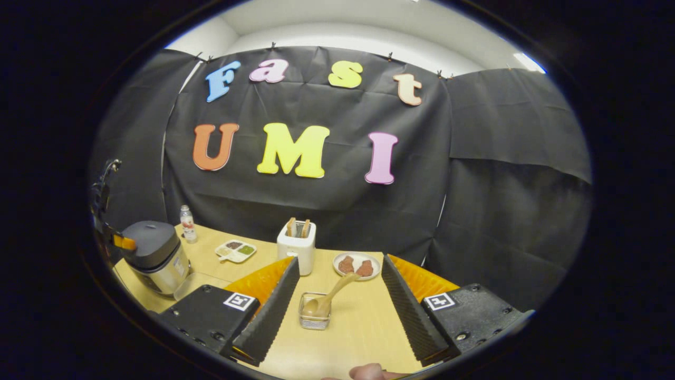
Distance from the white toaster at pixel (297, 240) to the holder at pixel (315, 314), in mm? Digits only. 285
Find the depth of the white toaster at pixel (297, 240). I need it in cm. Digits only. 53.3
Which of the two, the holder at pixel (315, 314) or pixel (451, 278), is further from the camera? pixel (451, 278)
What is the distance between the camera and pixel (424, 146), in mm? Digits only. 909
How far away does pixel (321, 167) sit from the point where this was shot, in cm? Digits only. 87.3
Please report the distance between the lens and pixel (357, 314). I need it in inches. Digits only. 14.6
